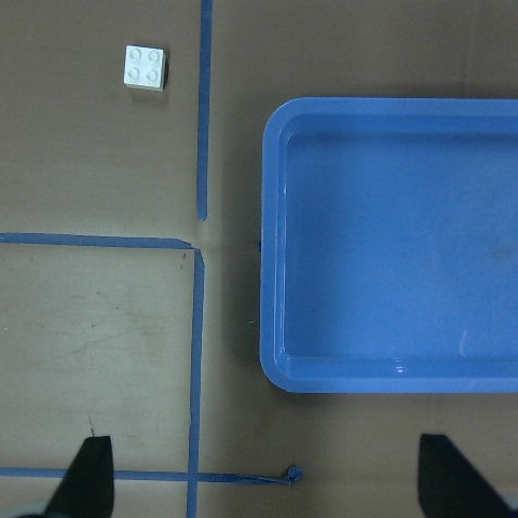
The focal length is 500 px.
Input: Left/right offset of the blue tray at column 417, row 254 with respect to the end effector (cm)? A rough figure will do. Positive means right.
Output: 16
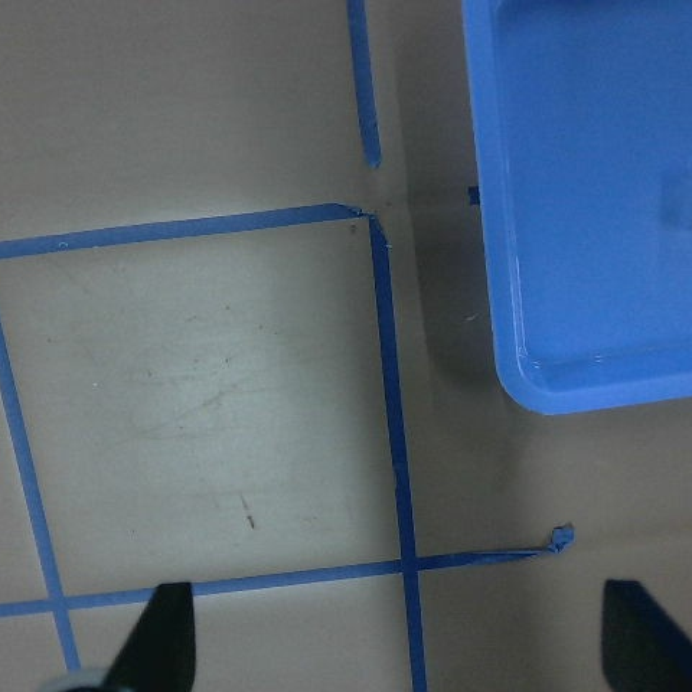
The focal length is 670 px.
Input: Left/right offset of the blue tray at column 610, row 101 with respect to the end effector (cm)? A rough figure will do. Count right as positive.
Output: 14
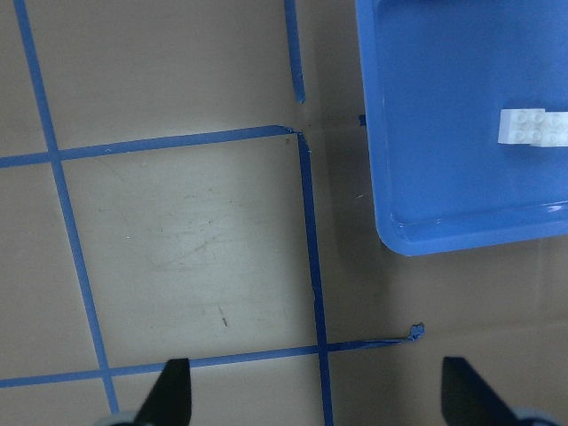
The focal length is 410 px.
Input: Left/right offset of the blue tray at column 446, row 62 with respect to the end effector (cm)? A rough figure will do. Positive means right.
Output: 14
